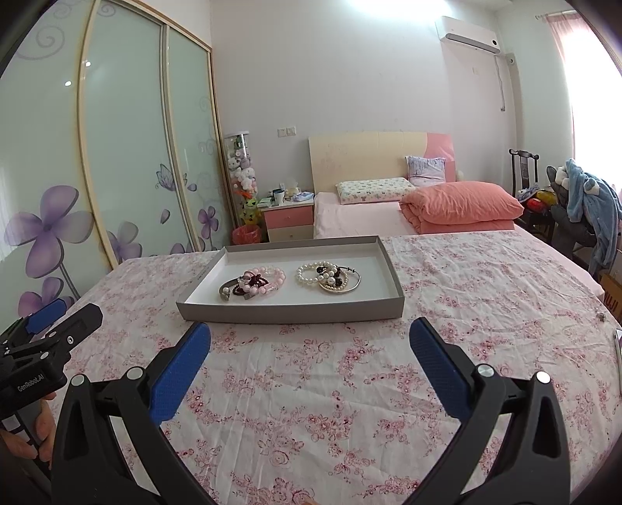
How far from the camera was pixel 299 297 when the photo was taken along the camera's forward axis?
1.194ft

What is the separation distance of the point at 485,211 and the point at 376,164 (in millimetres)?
1298

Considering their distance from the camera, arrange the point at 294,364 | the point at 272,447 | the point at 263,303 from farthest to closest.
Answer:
the point at 263,303 → the point at 294,364 → the point at 272,447

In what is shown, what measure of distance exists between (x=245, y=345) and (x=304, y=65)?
246.6 cm

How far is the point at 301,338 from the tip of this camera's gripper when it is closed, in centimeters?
17.2

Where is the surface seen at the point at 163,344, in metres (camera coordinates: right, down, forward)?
(-0.214, 0.134, 0.283)

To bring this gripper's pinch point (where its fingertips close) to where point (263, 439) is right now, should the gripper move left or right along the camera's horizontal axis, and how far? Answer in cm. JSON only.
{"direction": "left", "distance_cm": 4.3}

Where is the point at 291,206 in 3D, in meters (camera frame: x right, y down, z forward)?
(-0.168, -0.394, 2.062)

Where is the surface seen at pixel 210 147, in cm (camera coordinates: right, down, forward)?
(-93.6, -98.0, 194.4)

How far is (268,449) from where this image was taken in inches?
6.10

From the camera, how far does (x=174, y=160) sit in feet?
4.596

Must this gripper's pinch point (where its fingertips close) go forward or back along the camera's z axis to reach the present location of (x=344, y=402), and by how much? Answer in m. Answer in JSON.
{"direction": "forward", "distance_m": 0.067}

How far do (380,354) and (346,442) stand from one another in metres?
0.112

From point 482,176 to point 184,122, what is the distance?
3.065 meters

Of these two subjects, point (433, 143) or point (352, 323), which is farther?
point (433, 143)

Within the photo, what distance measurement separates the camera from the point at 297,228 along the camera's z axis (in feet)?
7.016

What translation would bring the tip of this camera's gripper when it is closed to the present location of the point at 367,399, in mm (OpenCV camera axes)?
(53, 105, 66)

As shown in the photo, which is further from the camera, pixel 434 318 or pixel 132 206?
pixel 132 206

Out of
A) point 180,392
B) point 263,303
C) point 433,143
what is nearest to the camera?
point 180,392

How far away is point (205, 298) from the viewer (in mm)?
384

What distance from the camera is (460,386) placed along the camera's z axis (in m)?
0.059

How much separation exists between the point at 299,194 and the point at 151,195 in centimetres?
133.8

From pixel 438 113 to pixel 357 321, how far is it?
2.568 m

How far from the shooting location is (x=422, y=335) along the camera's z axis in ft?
0.312

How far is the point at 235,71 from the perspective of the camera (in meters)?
1.831

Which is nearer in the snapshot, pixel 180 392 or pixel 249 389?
pixel 180 392

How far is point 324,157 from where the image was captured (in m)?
2.142
